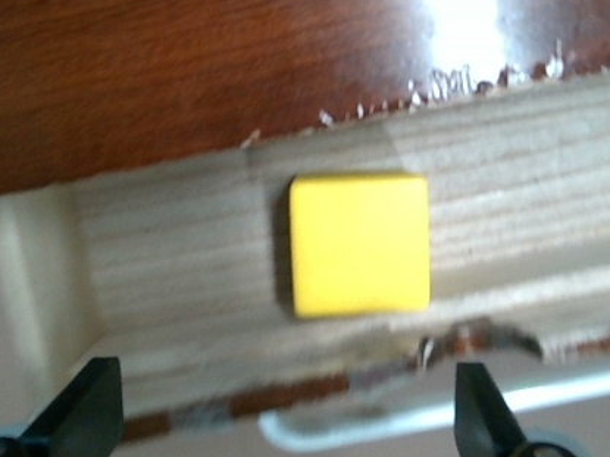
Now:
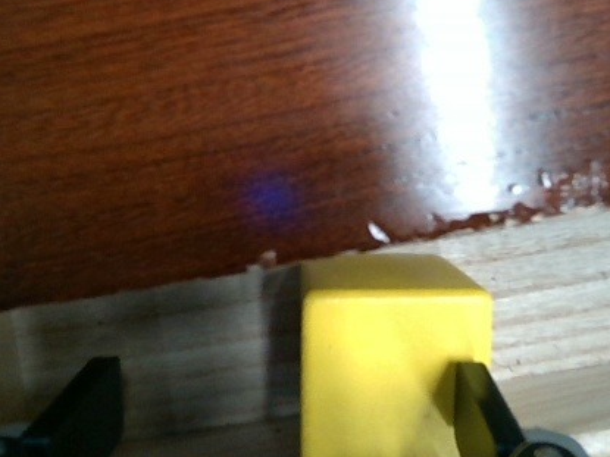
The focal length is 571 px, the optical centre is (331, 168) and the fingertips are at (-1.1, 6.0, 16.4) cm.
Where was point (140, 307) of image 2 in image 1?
[175, 218]
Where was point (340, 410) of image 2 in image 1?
[321, 270]
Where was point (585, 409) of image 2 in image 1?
[514, 274]
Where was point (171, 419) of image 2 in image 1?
[203, 303]
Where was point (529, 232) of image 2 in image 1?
[473, 148]
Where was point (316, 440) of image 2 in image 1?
[304, 290]
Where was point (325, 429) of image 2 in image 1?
[310, 283]
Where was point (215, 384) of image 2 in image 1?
[234, 274]
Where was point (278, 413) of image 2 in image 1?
[284, 297]
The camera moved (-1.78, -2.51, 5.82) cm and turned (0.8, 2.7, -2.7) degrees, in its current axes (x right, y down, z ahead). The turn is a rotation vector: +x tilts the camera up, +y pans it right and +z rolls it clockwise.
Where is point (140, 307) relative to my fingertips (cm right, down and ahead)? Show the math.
In image 1: (175, 218)
Lens distortion: small
Corrected for the turn = (175, 218) rotated by (-0.8, -2.7, 2.7) degrees = (143, 219)
Parallax in y = 219 - 307 = -88 px
Pixels from centre = 219 - 168 = 51 px
Depth = (focal length * move down - pixels from centre * move ahead) / parallax = (571 * (-2.51) - 51 * 5.82) / (-88) = (-1433.21 - 296.82) / (-88) = -1730.03 / (-88) = 19.7 cm
Right of the camera = (x - centre x) * depth / focal length = (140 - 331) * 19.7 / 571 = -6.6 cm
Down from the camera = (y - centre y) * depth / focal length = (307 - 168) * 19.7 / 571 = 4.8 cm
Offset = (right, down, depth) - fingertips = (-6.6, 4.8, 19.7) - (-1.1, 6.0, 16.4) = (-5.5, -1.2, 3.3) cm
If I closed now, would that point be between the fingertips? no
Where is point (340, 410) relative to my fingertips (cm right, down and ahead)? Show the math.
In image 1: (321, 270)
Lens distortion: small
Corrected for the turn = (321, 270) rotated by (-0.8, -2.7, 2.7) degrees = (289, 277)
Parallax in y = 277 - 410 = -133 px
Pixels from centre = 277 - 168 = 109 px
Depth = (focal length * move down - pixels from centre * move ahead) / parallax = (571 * (-2.51) - 109 * 5.82) / (-133) = (-1433.21 - 634.38) / (-133) = -2067.59 / (-133) = 15.5 cm
Right of the camera = (x - centre x) * depth / focal length = (340 - 331) * 15.5 / 571 = 0.2 cm
Down from the camera = (y - centre y) * depth / focal length = (410 - 168) * 15.5 / 571 = 6.6 cm
Offset = (right, down, depth) - fingertips = (0.2, 6.6, 15.5) - (-1.1, 6.0, 16.4) = (1.3, 0.6, -0.9) cm
If I closed now, would that point be between the fingertips? yes
